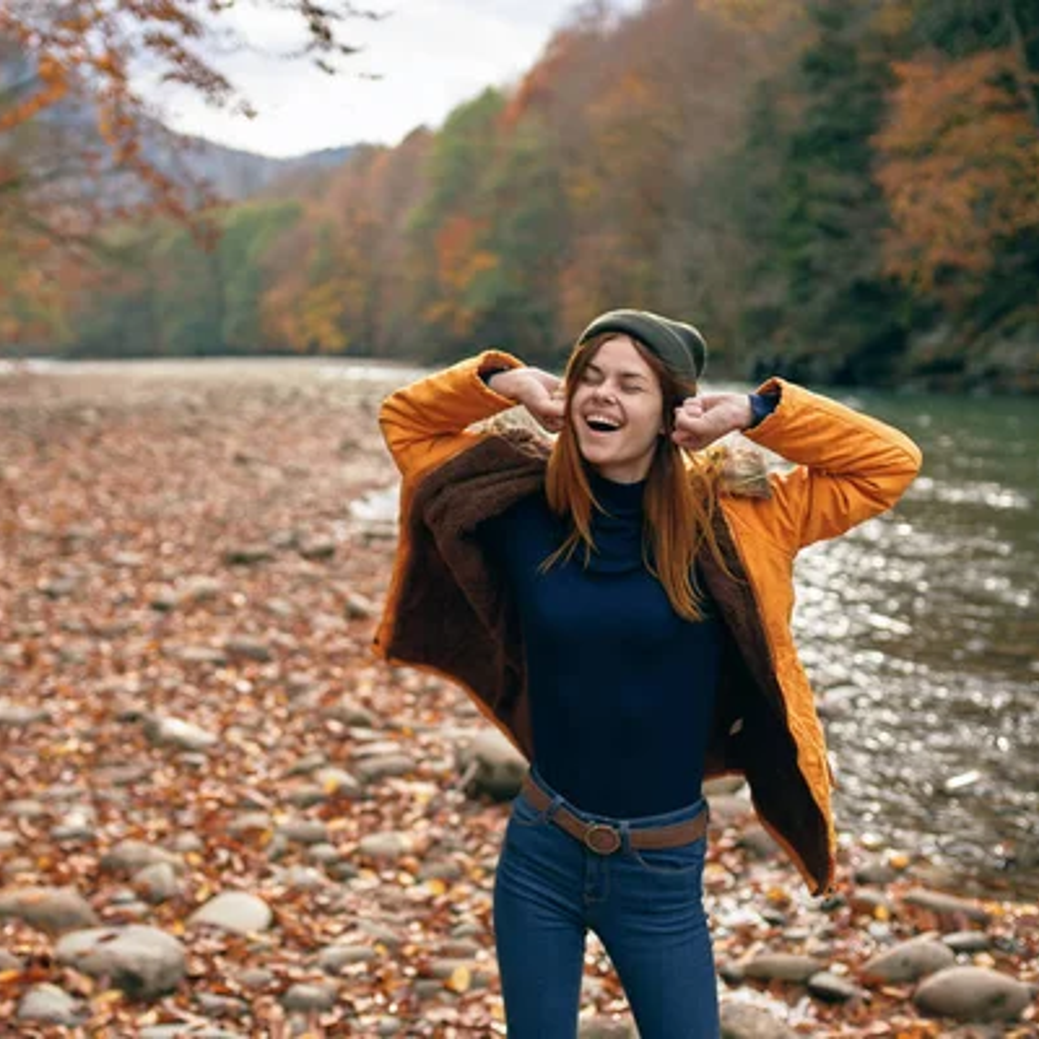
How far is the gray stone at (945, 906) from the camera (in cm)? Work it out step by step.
Edge pixels: (900, 897), (990, 921)
Actual span ≈ 41.6 cm
Span in pixels = √((990 - 900)² + (921 - 897)²) = 93 px
Focal length ≈ 1180 px
Distance from the camera = focal length · actual span / span in pixels = 1180 · 41.6 / 93 = 527.8 cm
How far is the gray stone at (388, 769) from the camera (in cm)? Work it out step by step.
Edge pixels: (354, 774), (414, 760)
Actual span ≈ 35.6 cm
Span in pixels = √((414 - 354)² + (774 - 760)²) = 62 px
Distance from the camera = focal length · actual span / span in pixels = 1180 · 35.6 / 62 = 677.5 cm
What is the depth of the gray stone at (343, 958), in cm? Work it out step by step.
Edge pixels: (319, 966), (373, 947)
Actual span ≈ 22.9 cm
Span in pixels = √((373 - 319)² + (966 - 947)²) = 57 px
Distance from the camera = focal length · actual span / span in pixels = 1180 · 22.9 / 57 = 474.1 cm
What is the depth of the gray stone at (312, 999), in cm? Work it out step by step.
Edge pixels: (281, 997), (337, 997)
Actual span ≈ 21.0 cm
Span in pixels = 337 - 281 = 56 px
Distance from the camera = focal length · actual span / span in pixels = 1180 · 21.0 / 56 = 442.5 cm
